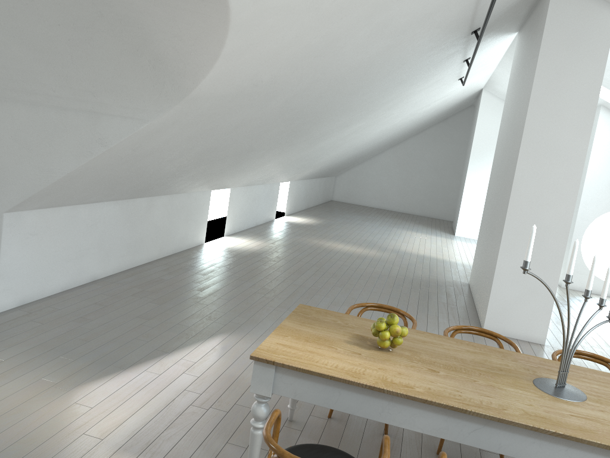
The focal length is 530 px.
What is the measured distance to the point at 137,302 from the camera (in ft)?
18.1

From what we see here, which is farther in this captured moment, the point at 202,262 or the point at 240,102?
the point at 202,262

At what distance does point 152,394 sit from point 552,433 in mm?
2571

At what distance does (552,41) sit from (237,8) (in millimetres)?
4344

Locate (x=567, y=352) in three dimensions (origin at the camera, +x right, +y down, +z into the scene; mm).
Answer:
(1385, 736, 2786)

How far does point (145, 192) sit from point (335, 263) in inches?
141

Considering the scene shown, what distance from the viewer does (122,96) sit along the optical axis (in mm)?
4099

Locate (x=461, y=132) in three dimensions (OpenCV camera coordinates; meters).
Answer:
(5.51, -2.83, 18.60)

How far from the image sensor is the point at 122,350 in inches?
170

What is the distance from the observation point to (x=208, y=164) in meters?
6.71

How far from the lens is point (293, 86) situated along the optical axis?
5.10 m

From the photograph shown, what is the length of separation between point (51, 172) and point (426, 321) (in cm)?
443

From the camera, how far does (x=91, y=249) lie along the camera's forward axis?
5.85 metres

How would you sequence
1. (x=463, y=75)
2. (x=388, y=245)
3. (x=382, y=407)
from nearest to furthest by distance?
(x=382, y=407) → (x=463, y=75) → (x=388, y=245)

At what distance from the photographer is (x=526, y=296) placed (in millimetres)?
6197

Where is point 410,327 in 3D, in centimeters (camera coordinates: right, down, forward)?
(121, 131, 609)

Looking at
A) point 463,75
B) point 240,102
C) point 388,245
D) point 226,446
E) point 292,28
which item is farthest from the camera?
point 388,245

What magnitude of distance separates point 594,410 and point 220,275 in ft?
16.7

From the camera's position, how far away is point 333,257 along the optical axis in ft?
30.8

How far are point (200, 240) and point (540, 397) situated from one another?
22.0ft

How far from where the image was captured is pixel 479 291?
7315 millimetres

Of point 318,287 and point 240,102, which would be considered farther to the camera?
point 318,287

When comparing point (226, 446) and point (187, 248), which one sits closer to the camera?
point (226, 446)
